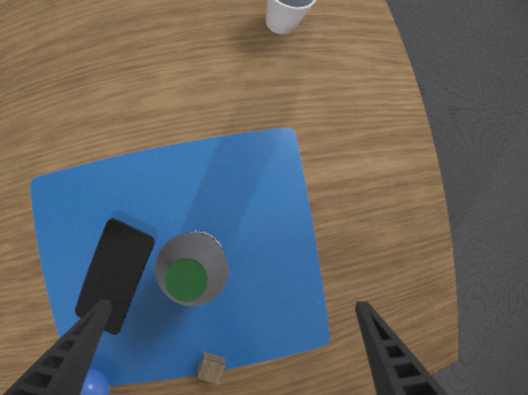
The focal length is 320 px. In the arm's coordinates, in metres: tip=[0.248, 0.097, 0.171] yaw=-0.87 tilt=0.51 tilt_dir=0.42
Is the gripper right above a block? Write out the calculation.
Block: pixel (211, 367)
Going straight down, the gripper lands at: (219, 261)
Offset right in the picture ≈ -0.014 m
Offset up in the picture ≈ -0.152 m
Picture right, in the arm's axes = (cos(yaw), sin(yaw)) = (cos(-0.87), sin(-0.87)) = (0.645, -0.764)
Picture up, in the arm's axes = (-sin(yaw), cos(yaw)) = (0.764, 0.645)
Move = offset right × picture right + offset up × picture up = -0.014 × (0.645, -0.764) + (-0.152) × (0.764, 0.645) = (-0.125, -0.087) m
Goal = tip + move = (0.248, 0.097) + (-0.125, -0.087) = (0.123, 0.010) m
Distance to move = √((-0.125)² + (-0.087)²) = 0.152 m
Lined up (within 0.02 m)? 0.152 ≥ 0.02, so no
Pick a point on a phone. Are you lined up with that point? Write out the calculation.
Phone: pixel (115, 271)
Going straight down, the gripper lands at: (219, 261)
Offset right in the picture ≈ -0.135 m
Offset up in the picture ≈ -0.026 m
Picture right, in the arm's axes = (cos(yaw), sin(yaw)) = (cos(-0.87), sin(-0.87)) = (0.645, -0.764)
Picture up, in the arm's axes = (-sin(yaw), cos(yaw)) = (0.764, 0.645)
Move = offset right × picture right + offset up × picture up = -0.135 × (0.645, -0.764) + (-0.026) × (0.764, 0.645) = (-0.107, 0.086) m
Goal = tip + move = (0.248, 0.097) + (-0.107, 0.086) = (0.141, 0.183) m
Distance to move = √((-0.107)² + 0.086²) = 0.137 m
Lined up (within 0.02 m)? 0.137 ≥ 0.02, so no
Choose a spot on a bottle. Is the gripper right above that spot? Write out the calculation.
Bottle: pixel (189, 272)
Going straight down, the gripper lands at: (219, 261)
Offset right in the picture ≈ -0.023 m
Offset up in the picture ≈ -0.002 m
Picture right, in the arm's axes = (cos(yaw), sin(yaw)) = (cos(-0.87), sin(-0.87)) = (0.645, -0.764)
Picture up, in the arm's axes = (-sin(yaw), cos(yaw)) = (0.764, 0.645)
Move = offset right × picture right + offset up × picture up = -0.023 × (0.645, -0.764) + (-0.002) × (0.764, 0.645) = (-0.016, 0.016) m
Goal = tip + move = (0.248, 0.097) + (-0.016, 0.016) = (0.232, 0.113) m
Distance to move = √((-0.016)² + 0.016²) = 0.023 m
Lined up (within 0.02 m)? 0.023 ≥ 0.02, so no
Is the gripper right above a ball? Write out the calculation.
Ball: pixel (94, 390)
Going straight down, the gripper lands at: (219, 261)
Offset right in the picture ≈ -0.171 m
Offset up in the picture ≈ -0.180 m
Picture right, in the arm's axes = (cos(yaw), sin(yaw)) = (cos(-0.87), sin(-0.87)) = (0.645, -0.764)
Picture up, in the arm's axes = (-sin(yaw), cos(yaw)) = (0.764, 0.645)
Move = offset right × picture right + offset up × picture up = -0.171 × (0.645, -0.764) + (-0.180) × (0.764, 0.645) = (-0.248, 0.015) m
Goal = tip + move = (0.248, 0.097) + (-0.248, 0.015) = (0.000, 0.112) m
Distance to move = √((-0.248)² + 0.015²) = 0.248 m
Lined up (within 0.02 m)? 0.248 ≥ 0.02, so no
